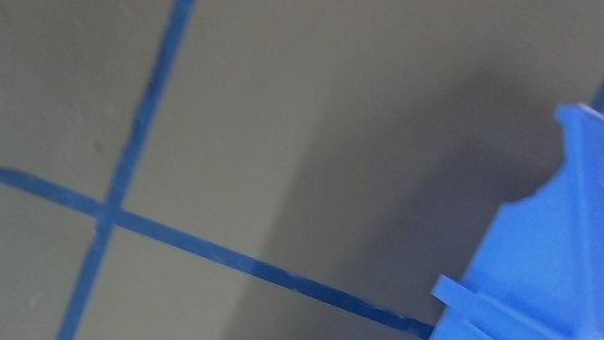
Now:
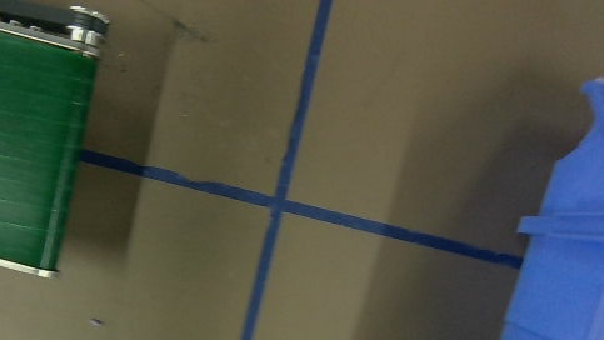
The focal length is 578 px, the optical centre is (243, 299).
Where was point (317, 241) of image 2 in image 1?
[157, 270]
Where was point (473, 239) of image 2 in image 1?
[372, 296]
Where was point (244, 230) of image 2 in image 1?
[55, 240]
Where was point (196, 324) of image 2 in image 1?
out of view
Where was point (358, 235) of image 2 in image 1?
[216, 269]
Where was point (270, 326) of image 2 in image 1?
out of view
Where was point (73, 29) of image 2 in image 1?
out of view
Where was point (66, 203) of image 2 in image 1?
out of view
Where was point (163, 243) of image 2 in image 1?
out of view
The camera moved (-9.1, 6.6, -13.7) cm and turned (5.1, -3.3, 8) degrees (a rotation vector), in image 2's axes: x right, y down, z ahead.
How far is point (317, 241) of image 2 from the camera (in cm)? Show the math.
Same point in image 1: (157, 270)
Lens distortion: small
Corrected for the turn = (157, 270) rotated by (-5.1, 3.3, -8) degrees = (191, 331)
Parallax in x = 191 − 317 = -126 px
Pixels from centre = 191 − 243 = -52 px
Depth = (focal length × move right − pixels from centre × move ahead) ÷ parallax = (578 × (-9.1) − (-52) × (-13.7)) ÷ (-126) = (-5259.8 − 712.4) ÷ (-126) = -5972.2 ÷ (-126) = 47.4 cm
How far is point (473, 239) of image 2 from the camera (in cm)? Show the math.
Same point in image 1: (372, 296)
Lens distortion: small
Corrected for the turn = (372, 296) rotated by (-5.1, 3.3, -8) degrees = (410, 327)
Parallax in y = 327 − 239 = 88 px
Pixels from centre = 327 − 299 = 28 px
Depth = (focal length × move down − pixels from centre × move ahead) ÷ parallax = (578 × 6.6 − 28 × (-13.7)) ÷ 88 = (3814.8 − (-383.6)) ÷ 88 = 4198.4 ÷ 88 = 47.7 cm
